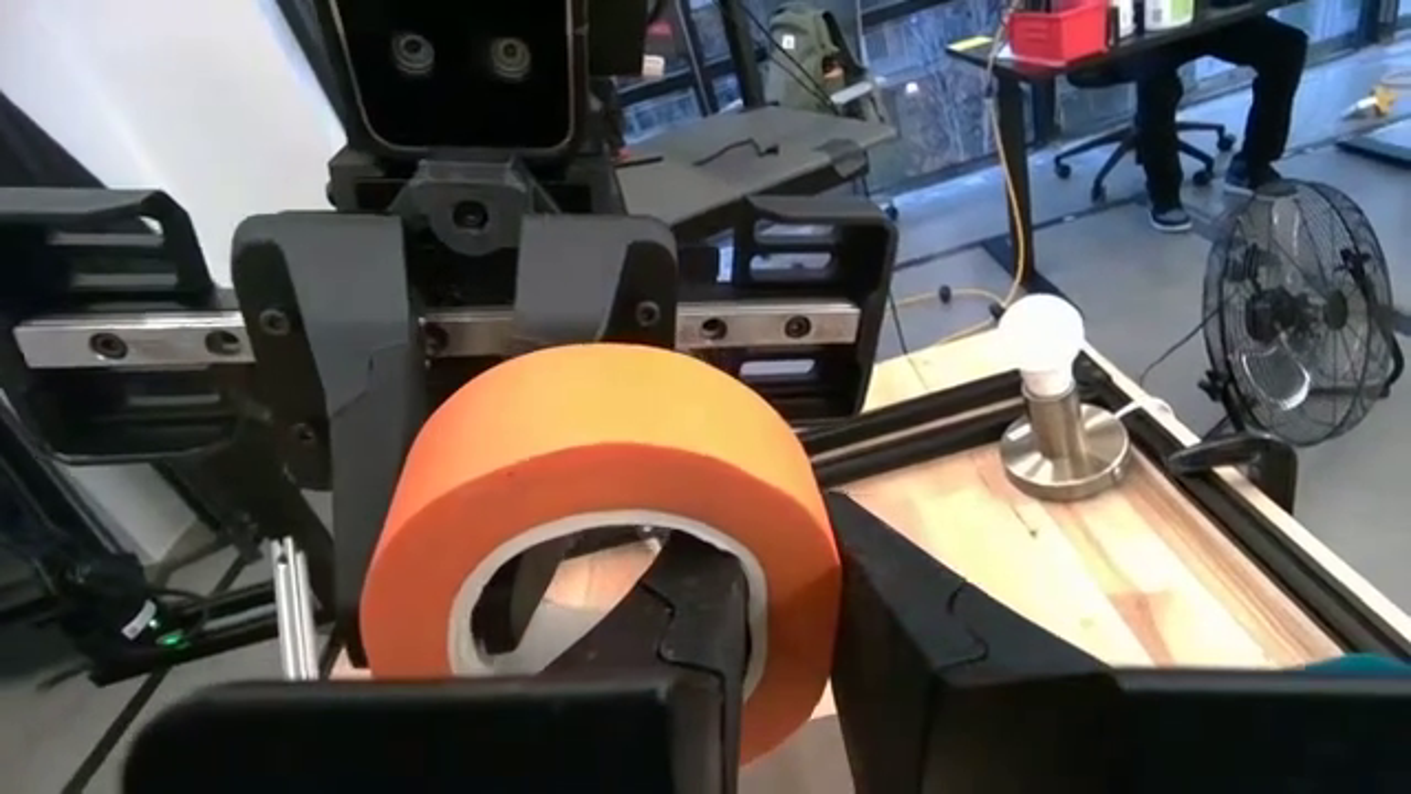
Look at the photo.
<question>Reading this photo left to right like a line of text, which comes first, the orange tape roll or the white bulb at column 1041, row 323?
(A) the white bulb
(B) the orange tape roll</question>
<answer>(B) the orange tape roll</answer>
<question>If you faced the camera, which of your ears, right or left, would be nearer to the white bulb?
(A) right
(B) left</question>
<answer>(B) left</answer>
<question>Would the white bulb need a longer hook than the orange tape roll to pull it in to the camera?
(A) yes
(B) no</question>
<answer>(A) yes</answer>
